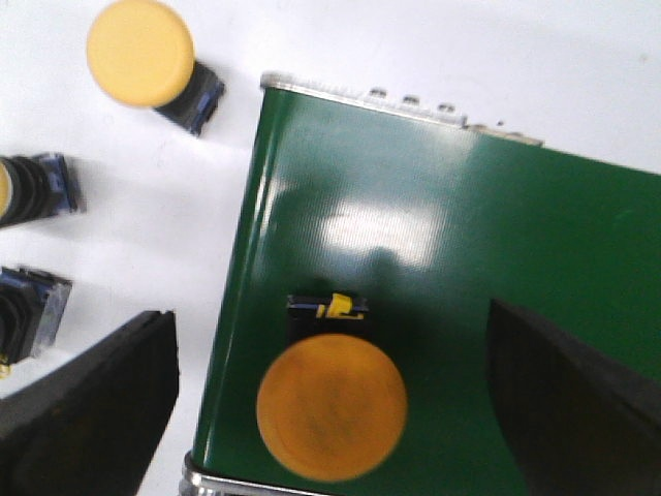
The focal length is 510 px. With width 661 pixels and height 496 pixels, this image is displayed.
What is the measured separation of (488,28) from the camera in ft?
0.866

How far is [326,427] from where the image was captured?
14.2 centimetres

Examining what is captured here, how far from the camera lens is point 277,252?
0.644ft

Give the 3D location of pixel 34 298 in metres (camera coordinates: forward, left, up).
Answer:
(0.233, 0.135, -0.033)

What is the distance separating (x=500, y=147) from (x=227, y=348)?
5.23 inches

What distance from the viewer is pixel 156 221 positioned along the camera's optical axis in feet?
0.858

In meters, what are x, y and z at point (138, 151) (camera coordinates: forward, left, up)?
(0.259, 0.098, 0.038)

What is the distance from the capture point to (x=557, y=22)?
26.6 cm

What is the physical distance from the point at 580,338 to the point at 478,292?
1.81 inches

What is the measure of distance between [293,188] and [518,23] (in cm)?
16.0

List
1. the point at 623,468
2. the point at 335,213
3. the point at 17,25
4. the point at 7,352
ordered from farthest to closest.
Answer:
the point at 17,25 > the point at 7,352 > the point at 335,213 > the point at 623,468

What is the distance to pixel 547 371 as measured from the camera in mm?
89

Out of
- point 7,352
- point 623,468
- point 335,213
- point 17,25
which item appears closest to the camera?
point 623,468

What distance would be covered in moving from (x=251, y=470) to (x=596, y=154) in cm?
22.8

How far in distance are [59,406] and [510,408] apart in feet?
0.265

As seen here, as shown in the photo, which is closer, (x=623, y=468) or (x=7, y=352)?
(x=623, y=468)

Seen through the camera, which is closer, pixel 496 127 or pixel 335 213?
pixel 335 213

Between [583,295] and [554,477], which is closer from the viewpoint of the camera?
[554,477]

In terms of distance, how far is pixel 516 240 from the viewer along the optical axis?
0.202 meters

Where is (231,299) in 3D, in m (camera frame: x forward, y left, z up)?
(0.200, 0.039, -0.029)

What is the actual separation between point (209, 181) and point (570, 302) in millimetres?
177

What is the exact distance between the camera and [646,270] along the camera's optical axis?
20.5cm

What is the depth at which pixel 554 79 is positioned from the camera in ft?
0.877
